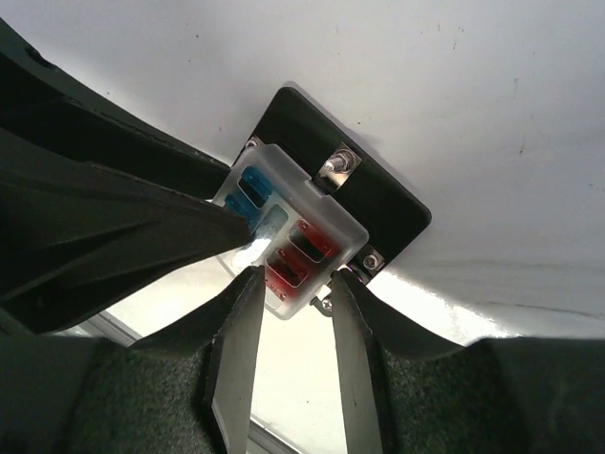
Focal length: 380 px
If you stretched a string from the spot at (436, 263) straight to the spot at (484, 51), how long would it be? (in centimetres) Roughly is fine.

Approx. 8 centimetres.

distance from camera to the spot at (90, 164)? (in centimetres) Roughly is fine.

Approx. 11 centimetres.

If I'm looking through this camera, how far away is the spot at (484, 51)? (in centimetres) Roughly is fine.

Approx. 13 centimetres.

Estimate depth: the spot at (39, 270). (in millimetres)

Approx. 112 millimetres.

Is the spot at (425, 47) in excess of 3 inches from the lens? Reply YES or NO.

YES.

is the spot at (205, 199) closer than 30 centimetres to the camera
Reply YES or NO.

YES.

